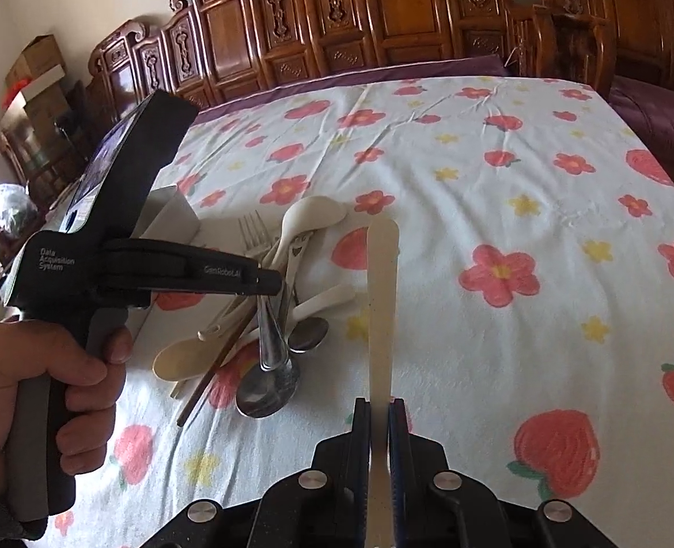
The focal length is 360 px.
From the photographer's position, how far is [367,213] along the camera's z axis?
308 mm

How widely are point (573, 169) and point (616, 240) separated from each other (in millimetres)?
107

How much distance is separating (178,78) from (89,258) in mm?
1655

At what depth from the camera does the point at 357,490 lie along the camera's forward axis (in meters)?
0.074

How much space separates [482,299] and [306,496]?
7.16 inches

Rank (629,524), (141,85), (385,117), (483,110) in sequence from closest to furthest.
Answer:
(629,524) < (483,110) < (385,117) < (141,85)

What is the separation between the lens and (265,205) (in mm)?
369

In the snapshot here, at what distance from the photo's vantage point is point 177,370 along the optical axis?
22.4 cm

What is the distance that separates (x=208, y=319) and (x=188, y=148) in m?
0.494

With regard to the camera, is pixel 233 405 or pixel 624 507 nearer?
pixel 624 507

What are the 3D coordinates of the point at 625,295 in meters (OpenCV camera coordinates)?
(0.195, 0.007, 0.182)

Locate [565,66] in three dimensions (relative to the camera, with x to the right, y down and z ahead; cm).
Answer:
(52.7, -54.1, 62.9)

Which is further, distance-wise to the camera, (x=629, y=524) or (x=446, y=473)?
(x=629, y=524)

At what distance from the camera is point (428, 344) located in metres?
0.205

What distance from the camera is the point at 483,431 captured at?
159 millimetres

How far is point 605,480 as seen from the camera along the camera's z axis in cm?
11.7

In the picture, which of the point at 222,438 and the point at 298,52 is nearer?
the point at 222,438

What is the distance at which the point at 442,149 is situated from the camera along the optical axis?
1.172ft

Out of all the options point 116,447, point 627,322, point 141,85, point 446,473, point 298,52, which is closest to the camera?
point 446,473

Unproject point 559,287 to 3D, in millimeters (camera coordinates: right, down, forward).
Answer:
(148, 5, 204)

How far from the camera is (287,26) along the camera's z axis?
110.0 cm

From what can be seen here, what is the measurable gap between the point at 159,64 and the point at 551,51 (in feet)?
5.258

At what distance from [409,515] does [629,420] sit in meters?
0.160
